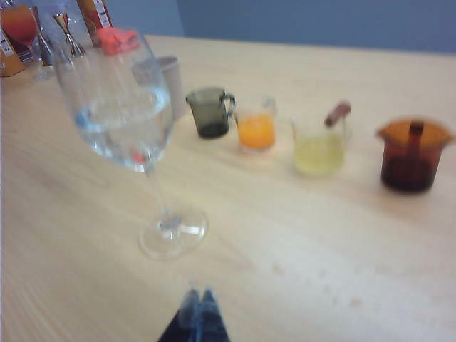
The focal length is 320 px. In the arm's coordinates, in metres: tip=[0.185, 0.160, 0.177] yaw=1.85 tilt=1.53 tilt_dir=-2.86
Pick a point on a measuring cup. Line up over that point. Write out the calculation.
Measuring cup: pixel (415, 142)
Where the gripper would land: below the picture
Offset right in the picture: about 0.167 m
Offset up in the picture: about 0.217 m
Picture right, in the arm's axes = (cos(yaw), sin(yaw)) = (cos(1.85), sin(1.85)) = (-0.276, 0.961)
Picture up, in the arm's axes = (-sin(yaw), cos(yaw)) = (-0.961, -0.276)
Move = offset right * picture right + offset up * picture up = 0.167 * (-0.276, 0.961) + 0.217 * (-0.961, -0.276) = (-0.255, 0.101) m
New position = tip + move = (0.185, 0.160) + (-0.255, 0.101) = (-0.070, 0.261) m
Distance to move = sqrt((-0.255)^2 + 0.101^2) = 0.274 m
Lined up already (within 0.02 m)? 0.274 >= 0.02, so no
